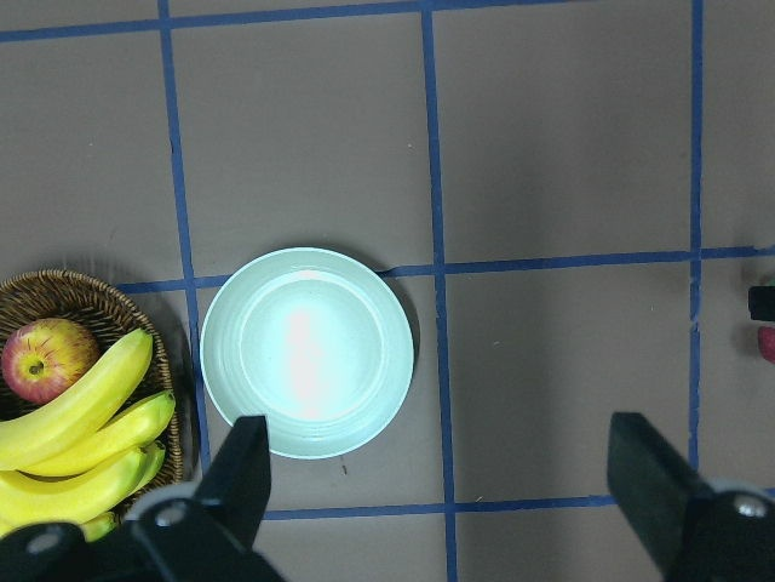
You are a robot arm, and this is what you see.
* **forward reach from fingertips to the plate at pixel 308,348:** 36.5 centimeters
* **the plate at pixel 308,348 sideways distance from gripper:** 10.5 centimeters to the left
